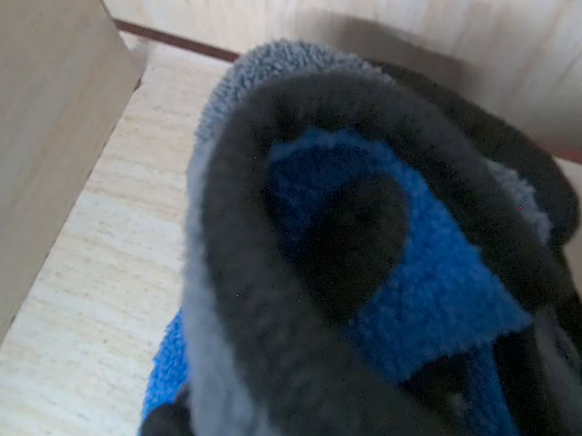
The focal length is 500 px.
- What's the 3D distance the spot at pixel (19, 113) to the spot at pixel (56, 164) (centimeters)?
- 2.3 centimeters.
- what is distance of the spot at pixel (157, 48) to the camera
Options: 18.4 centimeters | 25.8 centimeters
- 18.4 centimeters
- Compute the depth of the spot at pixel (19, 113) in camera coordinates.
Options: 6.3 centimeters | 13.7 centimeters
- 13.7 centimeters
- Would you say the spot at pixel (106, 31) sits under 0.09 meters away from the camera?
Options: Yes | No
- No
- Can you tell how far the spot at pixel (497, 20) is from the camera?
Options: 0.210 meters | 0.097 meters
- 0.097 meters
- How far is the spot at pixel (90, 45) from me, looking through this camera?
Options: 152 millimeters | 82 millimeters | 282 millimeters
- 152 millimeters
